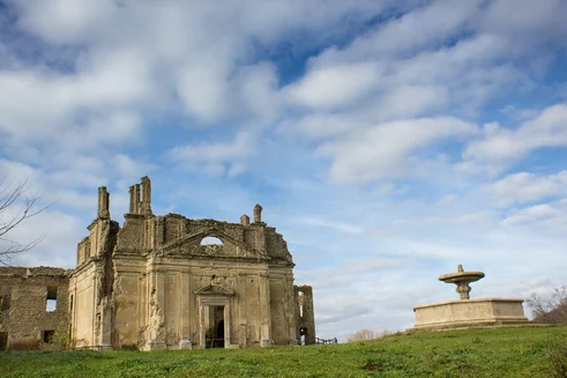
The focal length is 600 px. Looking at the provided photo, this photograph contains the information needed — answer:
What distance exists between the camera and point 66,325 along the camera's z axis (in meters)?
35.9

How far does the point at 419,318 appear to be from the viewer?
27.8 m

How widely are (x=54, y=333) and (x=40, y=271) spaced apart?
14.6 ft

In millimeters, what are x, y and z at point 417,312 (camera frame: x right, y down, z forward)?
(6228, 5758, 27972)

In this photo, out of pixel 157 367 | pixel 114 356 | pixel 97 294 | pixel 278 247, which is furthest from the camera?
pixel 278 247

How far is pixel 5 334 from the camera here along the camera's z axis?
3559 centimetres

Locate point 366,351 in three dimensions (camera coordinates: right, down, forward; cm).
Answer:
(272, 533, 1964)

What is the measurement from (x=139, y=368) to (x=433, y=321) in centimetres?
1540

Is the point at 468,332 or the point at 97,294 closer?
the point at 468,332

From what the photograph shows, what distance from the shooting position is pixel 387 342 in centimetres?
2360

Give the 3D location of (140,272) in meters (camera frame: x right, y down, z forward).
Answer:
(-7.20, 4.19, 29.90)

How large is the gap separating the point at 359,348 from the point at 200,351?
694 cm

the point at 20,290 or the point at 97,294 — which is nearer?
the point at 97,294

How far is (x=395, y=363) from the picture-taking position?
16.7m

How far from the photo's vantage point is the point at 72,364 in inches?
671

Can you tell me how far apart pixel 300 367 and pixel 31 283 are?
25.8 m

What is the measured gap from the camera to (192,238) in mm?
31068

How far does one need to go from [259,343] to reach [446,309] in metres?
9.98

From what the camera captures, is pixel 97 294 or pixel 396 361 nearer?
pixel 396 361

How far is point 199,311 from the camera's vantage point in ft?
99.3

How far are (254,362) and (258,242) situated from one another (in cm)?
1587

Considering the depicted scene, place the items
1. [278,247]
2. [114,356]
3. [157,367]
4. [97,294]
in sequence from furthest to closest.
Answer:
1. [278,247]
2. [97,294]
3. [114,356]
4. [157,367]

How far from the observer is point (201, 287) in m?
30.7
